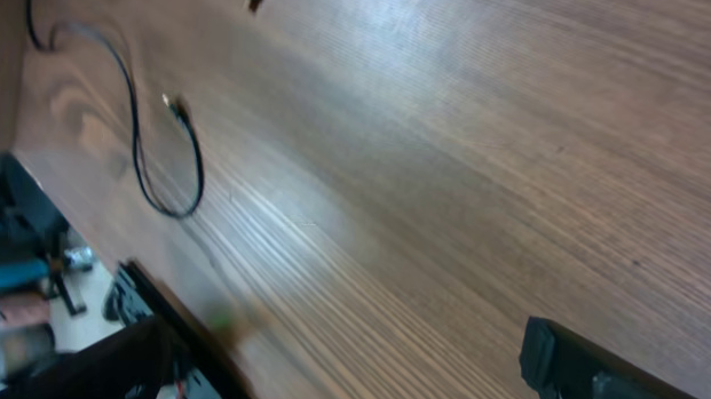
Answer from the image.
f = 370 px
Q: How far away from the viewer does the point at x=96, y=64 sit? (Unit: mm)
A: 503 mm
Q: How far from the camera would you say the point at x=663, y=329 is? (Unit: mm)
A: 227 mm
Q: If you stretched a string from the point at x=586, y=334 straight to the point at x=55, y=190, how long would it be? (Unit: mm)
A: 747 mm
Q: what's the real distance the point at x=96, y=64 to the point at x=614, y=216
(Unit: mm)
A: 618 mm
